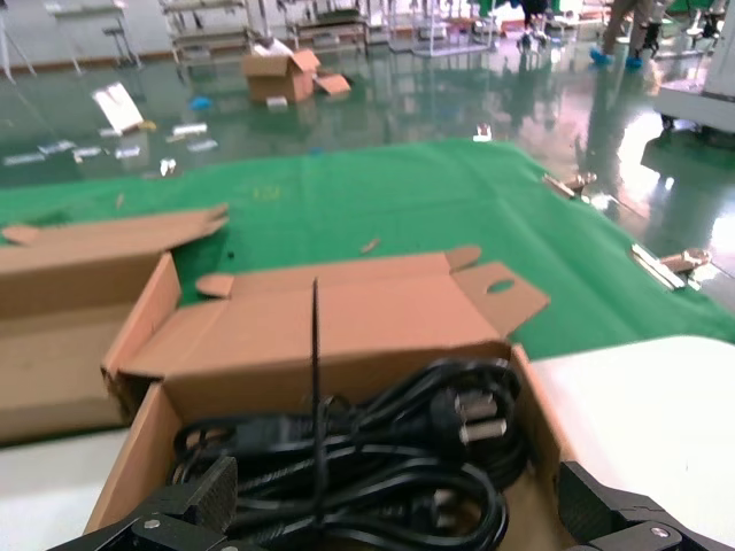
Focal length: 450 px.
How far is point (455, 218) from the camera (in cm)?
58.8
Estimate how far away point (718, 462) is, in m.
0.277
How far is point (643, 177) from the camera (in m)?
2.606
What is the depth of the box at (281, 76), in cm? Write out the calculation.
Actual span ≈ 62.2 cm
Endpoints: (247, 80), (314, 74)
Apparent span = sqrt((314 - 247)^2 + (80 - 74)^2) = 67 px
Depth = focal length * actual span / apparent span = 450 * 62.2 / 67 = 417.8 cm
